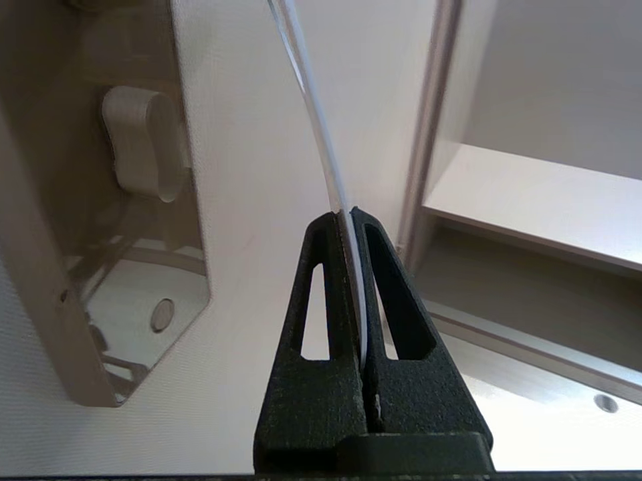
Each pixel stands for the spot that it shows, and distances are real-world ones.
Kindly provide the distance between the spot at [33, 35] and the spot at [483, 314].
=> Looks like 1371 millimeters.
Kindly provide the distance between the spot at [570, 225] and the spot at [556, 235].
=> Looks like 74 millimeters.
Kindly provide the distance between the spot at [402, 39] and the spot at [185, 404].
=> Looks like 576 millimeters.
